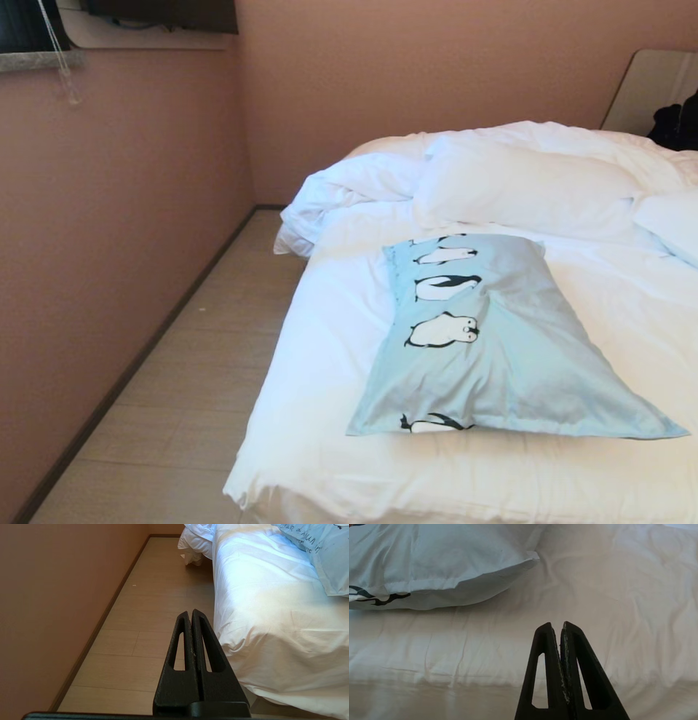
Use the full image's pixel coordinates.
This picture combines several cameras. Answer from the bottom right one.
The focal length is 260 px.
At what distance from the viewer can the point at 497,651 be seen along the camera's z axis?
38.6cm

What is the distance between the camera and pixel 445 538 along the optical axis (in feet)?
1.087

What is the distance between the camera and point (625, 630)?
0.384 meters

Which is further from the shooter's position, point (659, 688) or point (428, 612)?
point (428, 612)

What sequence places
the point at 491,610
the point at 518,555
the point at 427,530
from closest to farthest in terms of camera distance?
1. the point at 518,555
2. the point at 427,530
3. the point at 491,610

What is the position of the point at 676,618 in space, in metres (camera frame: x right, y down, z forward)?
(0.237, -0.006, 0.391)

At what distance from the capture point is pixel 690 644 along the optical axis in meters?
0.360

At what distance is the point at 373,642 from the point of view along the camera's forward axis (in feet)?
1.369

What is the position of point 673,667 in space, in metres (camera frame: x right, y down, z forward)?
(0.208, 0.063, 0.346)

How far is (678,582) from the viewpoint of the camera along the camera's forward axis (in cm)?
46.2

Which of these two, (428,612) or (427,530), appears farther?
(428,612)

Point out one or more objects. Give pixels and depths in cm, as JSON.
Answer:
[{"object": "bed", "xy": [645, 614], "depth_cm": 40.2}, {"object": "pillow", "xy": [434, 550], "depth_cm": 33.7}]

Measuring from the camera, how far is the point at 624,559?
0.541 meters

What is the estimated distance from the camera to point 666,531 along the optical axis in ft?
2.122

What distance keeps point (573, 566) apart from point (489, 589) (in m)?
0.240

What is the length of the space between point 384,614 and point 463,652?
157 millimetres

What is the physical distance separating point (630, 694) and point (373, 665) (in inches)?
15.03

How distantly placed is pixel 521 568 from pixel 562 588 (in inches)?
7.43
